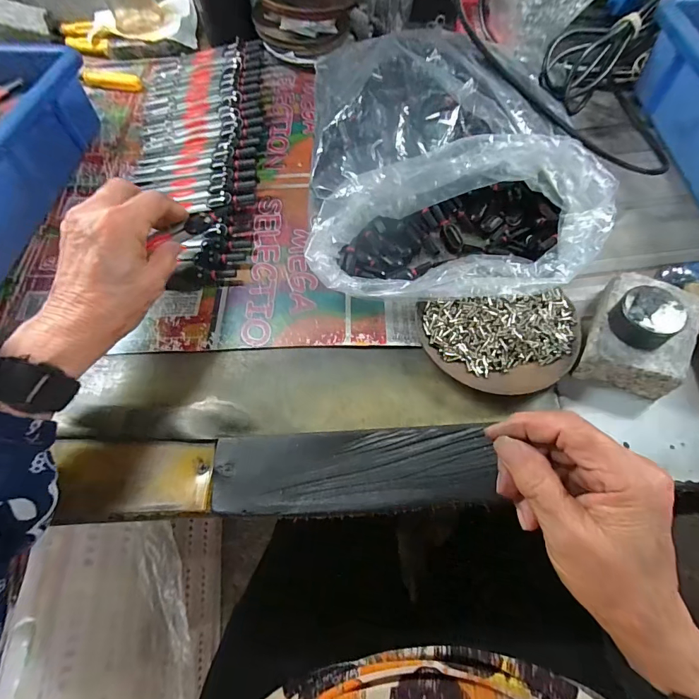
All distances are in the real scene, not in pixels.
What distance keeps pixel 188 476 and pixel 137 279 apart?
0.13 meters

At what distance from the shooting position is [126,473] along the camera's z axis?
271mm

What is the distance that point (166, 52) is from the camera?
49.4cm

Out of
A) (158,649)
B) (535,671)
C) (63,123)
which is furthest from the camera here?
(158,649)

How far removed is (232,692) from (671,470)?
40.0cm

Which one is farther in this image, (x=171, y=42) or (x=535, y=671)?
(x=171, y=42)

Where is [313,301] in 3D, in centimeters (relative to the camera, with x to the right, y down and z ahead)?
(-3.0, -3.9, 32.8)

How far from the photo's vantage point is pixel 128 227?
25.0 cm

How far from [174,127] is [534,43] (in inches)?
15.59

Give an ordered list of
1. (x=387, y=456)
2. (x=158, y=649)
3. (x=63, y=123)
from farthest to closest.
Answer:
(x=158, y=649) > (x=63, y=123) > (x=387, y=456)

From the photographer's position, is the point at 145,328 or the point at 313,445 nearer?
the point at 313,445

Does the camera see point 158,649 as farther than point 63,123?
Yes

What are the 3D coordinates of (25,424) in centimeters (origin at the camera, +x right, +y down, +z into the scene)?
(-17.7, 4.1, 21.8)

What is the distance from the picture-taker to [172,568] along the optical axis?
506 millimetres

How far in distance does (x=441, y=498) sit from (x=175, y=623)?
17.69 inches

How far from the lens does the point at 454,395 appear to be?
28.6cm

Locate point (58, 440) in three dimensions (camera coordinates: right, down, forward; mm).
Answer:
(-201, 63, 275)

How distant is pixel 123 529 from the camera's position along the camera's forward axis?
50.8 centimetres

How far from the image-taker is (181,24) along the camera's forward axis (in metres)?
0.50

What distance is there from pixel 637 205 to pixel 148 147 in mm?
478

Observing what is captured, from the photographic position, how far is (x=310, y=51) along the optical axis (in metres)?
0.47

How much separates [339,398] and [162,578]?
396 mm

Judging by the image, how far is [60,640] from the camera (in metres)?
0.39
